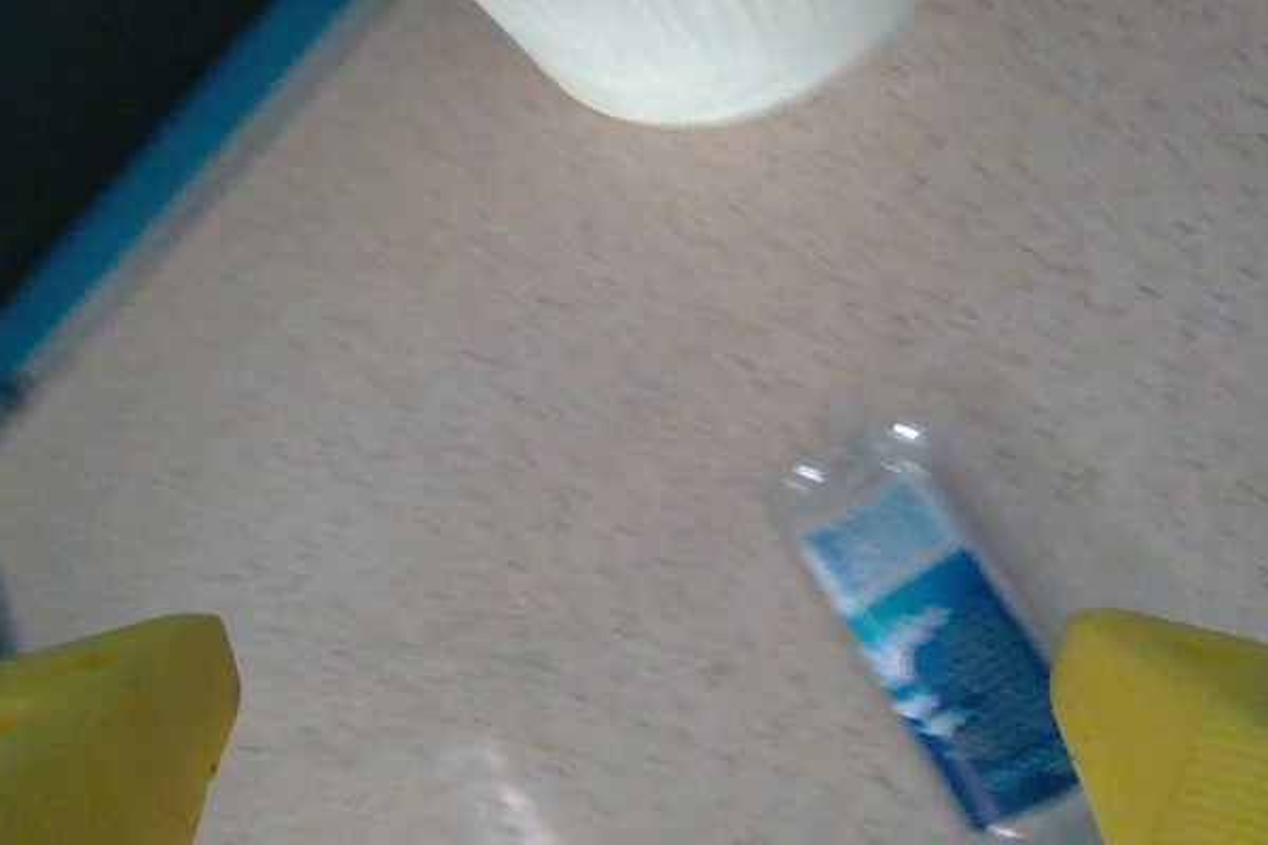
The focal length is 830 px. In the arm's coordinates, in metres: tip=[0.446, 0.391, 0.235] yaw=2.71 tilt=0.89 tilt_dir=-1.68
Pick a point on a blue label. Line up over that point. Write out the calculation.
Blue label: at (962, 674)
Going straight down, the gripper lands at: (872, 659)
Offset right in the image ≈ 0.029 m
Offset up in the image ≈ -0.004 m
Image right, in the arm's axes = (cos(yaw), sin(yaw)) = (cos(2.71), sin(2.71)) = (-0.908, 0.418)
Image up, in the arm's axes = (-sin(yaw), cos(yaw)) = (-0.418, -0.908)
Move = offset right × image right + offset up × image up = 0.029 × (-0.908, 0.418) + (-0.004) × (-0.418, -0.908) = (-0.025, 0.016) m
Target = tip + move = (0.446, 0.391) + (-0.025, 0.016) = (0.421, 0.407) m
Distance to move = √((-0.025)² + 0.016²) = 0.030 m
Lined up before the move (within 0.02 m)? 0.030 ≥ 0.02, so no
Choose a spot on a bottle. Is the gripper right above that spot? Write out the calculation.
Bottle: at (873, 526)
Going straight down, the gripper lands at: (872, 659)
Offset right in the image ≈ 0.010 m
Offset up in the image ≈ 0.036 m
Image right, in the arm's axes = (cos(yaw), sin(yaw)) = (cos(2.71), sin(2.71)) = (-0.908, 0.418)
Image up, in the arm's axes = (-sin(yaw), cos(yaw)) = (-0.418, -0.908)
Move = offset right × image right + offset up × image up = 0.010 × (-0.908, 0.418) + 0.036 × (-0.418, -0.908) = (-0.024, -0.029) m
Target = tip + move = (0.446, 0.391) + (-0.024, -0.029) = (0.422, 0.362) m
Distance to move = √((-0.024)² + (-0.029)²) = 0.038 m
Lined up (within 0.02 m)? 0.038 ≥ 0.02, so no
